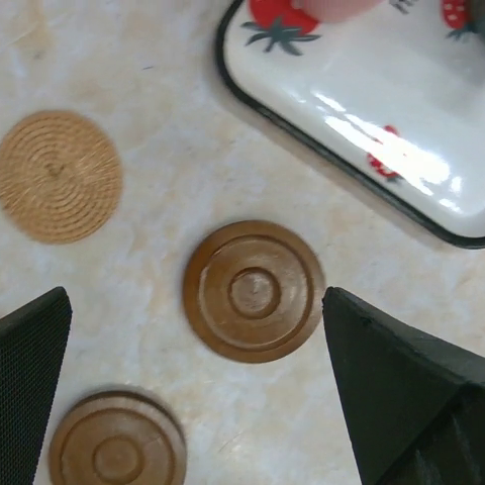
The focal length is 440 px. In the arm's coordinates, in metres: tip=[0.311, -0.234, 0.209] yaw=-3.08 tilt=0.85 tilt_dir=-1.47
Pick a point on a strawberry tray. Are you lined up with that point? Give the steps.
Strawberry tray: at (386, 86)
Where the gripper would land if it went straight down: (205, 263)
Offset right in the image ~ 0.136 m
Offset up in the image ~ 0.134 m
Image right, in the arm's axes = (cos(yaw), sin(yaw)) = (cos(-3.08), sin(-3.08)) = (-0.998, -0.062)
Image up, in the arm's axes = (-sin(yaw), cos(yaw)) = (0.062, -0.998)
Move = offset right * image right + offset up * image up = 0.136 * (-0.998, -0.062) + 0.134 * (0.062, -0.998) = (-0.127, -0.142) m
Target = tip + move = (0.311, -0.234) + (-0.127, -0.142) = (0.184, -0.376) m
Distance to move = sqrt((-0.127)**2 + (-0.142)**2) = 0.191 m
Lined up (within 0.02 m)? 0.191 >= 0.02, so no
